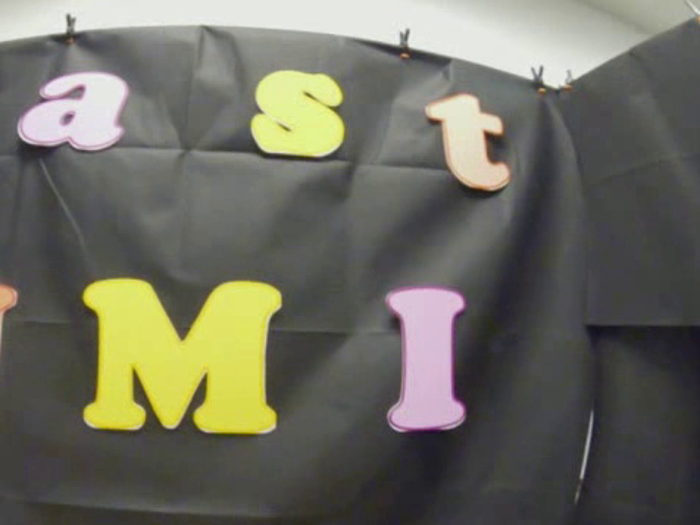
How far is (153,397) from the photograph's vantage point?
70.9cm

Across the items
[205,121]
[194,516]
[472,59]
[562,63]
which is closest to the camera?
[194,516]

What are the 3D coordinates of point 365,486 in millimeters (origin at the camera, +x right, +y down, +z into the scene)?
(43, 454, 767)

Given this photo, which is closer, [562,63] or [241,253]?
[241,253]

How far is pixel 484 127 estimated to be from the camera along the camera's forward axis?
3.484ft

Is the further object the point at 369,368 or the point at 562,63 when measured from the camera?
the point at 562,63

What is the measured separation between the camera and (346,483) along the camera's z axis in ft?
2.487

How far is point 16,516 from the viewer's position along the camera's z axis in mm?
557

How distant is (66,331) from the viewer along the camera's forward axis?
0.695 m

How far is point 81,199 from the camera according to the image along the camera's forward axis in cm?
76.9

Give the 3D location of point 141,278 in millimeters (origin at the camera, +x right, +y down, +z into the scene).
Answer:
(-355, 23, 763)

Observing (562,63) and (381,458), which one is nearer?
(381,458)

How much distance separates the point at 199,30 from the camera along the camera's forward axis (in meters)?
0.970

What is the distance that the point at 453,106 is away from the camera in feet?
3.476

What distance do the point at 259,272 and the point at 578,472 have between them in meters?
0.819

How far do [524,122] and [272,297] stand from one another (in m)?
0.811

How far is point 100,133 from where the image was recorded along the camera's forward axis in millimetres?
819

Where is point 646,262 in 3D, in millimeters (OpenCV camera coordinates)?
(605, -42, 819)

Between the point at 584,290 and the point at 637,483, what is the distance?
0.472 meters

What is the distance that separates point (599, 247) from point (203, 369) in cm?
87.5

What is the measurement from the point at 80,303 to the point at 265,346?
1.108 ft

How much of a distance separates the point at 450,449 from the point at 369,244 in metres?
0.473

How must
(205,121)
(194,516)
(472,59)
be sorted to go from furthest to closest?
(472,59)
(205,121)
(194,516)
